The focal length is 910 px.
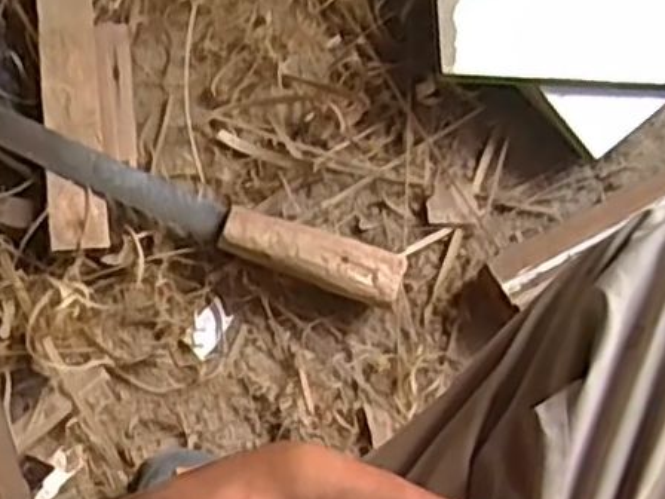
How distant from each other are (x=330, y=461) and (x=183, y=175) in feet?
1.313

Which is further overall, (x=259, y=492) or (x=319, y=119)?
(x=319, y=119)

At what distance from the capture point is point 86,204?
0.720 meters

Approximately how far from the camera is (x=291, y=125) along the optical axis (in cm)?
79.8

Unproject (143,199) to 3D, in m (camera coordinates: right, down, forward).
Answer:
(-0.152, -0.039, 0.734)

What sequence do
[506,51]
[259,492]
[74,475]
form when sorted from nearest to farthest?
1. [259,492]
2. [74,475]
3. [506,51]

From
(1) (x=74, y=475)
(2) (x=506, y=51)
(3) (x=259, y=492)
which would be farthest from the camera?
(2) (x=506, y=51)

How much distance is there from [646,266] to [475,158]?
0.341m

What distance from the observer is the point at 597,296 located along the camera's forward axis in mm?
493

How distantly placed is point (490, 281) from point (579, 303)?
25.4 cm

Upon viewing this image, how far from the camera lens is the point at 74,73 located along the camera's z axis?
756 millimetres

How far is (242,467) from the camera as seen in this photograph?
0.408 meters

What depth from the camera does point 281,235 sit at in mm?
735

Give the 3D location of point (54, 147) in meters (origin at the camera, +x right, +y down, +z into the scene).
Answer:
(-0.220, -0.080, 0.721)

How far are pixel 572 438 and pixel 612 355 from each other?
47mm

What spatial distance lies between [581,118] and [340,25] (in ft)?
0.716

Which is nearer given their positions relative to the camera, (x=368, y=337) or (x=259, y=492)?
(x=259, y=492)

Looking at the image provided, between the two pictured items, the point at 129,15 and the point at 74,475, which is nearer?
the point at 74,475

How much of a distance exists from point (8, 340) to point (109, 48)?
0.259 m

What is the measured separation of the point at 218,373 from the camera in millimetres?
749

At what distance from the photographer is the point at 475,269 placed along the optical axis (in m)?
0.788

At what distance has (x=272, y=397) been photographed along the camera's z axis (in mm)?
742

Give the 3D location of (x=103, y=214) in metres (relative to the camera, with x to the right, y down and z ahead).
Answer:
(-0.183, -0.027, 0.725)
